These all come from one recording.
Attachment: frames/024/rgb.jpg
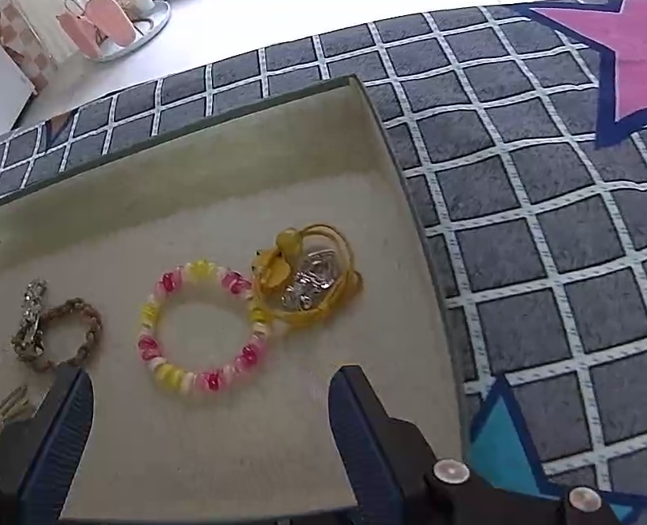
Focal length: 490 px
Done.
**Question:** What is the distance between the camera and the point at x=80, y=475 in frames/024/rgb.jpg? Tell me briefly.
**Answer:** Somewhere near 19.7 cm.

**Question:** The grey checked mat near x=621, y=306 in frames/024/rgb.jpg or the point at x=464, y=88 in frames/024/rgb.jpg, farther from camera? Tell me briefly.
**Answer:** My answer is the point at x=464, y=88 in frames/024/rgb.jpg.

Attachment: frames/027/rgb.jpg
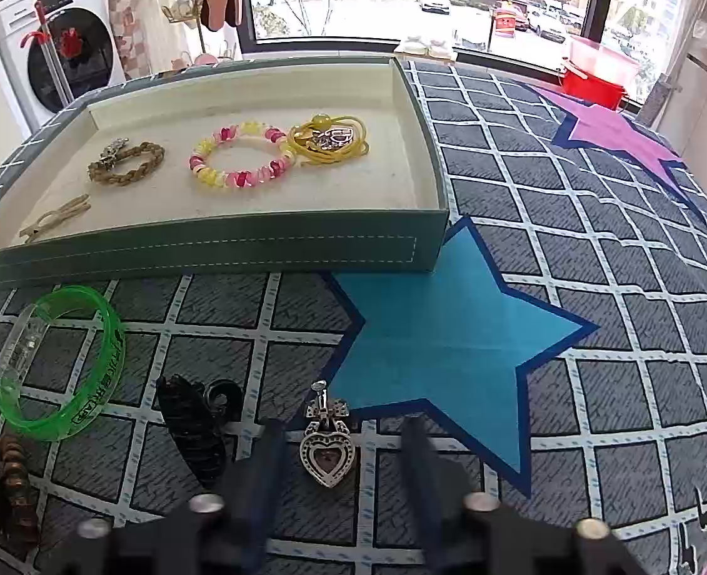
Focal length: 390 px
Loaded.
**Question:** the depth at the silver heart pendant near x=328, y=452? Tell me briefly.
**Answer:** Maybe 11.7 cm.

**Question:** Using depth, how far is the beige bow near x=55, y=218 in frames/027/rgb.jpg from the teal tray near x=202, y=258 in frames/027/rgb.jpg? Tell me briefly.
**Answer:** About 13.8 cm, straight-line.

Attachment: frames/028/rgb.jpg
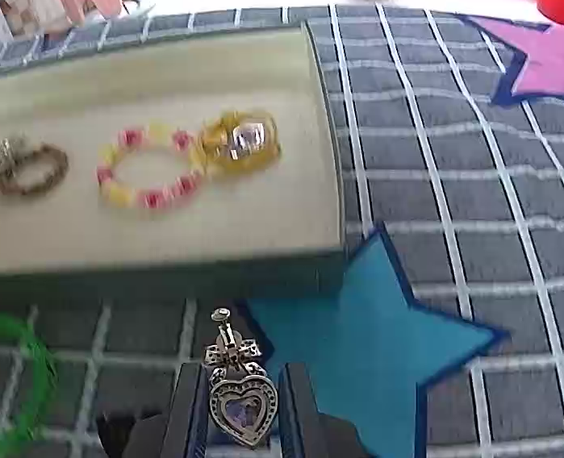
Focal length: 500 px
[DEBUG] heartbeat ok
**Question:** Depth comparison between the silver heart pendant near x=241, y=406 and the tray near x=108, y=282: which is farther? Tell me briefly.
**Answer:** the tray

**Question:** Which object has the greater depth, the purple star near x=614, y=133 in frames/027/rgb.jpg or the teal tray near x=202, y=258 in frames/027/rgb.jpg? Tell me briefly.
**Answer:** It's the purple star.

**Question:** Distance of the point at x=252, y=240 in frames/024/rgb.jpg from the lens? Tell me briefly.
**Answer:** Maybe 25.1 cm.

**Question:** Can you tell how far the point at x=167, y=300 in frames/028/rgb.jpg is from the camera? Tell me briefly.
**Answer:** Looks like 22.9 cm.

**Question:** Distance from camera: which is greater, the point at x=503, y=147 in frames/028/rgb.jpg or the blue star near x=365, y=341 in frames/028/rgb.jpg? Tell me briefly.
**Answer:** That's the point at x=503, y=147 in frames/028/rgb.jpg.

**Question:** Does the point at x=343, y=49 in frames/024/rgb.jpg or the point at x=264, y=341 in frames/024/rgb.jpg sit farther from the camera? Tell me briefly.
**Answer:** The more distant is the point at x=343, y=49 in frames/024/rgb.jpg.

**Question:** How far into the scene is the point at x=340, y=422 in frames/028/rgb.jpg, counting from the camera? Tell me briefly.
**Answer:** 9.2 cm or so.

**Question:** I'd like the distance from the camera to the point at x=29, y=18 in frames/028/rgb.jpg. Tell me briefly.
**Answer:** Somewhere near 171.7 cm.

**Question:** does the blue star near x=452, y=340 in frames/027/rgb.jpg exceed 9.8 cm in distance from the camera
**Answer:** Yep

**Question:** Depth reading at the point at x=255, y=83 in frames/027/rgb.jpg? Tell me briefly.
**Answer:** About 27.8 cm from the camera.

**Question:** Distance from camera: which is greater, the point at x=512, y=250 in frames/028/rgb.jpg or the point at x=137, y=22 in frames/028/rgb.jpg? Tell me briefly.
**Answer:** the point at x=137, y=22 in frames/028/rgb.jpg

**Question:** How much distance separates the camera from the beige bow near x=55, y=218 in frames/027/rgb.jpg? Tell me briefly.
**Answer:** The depth is 19.4 cm.

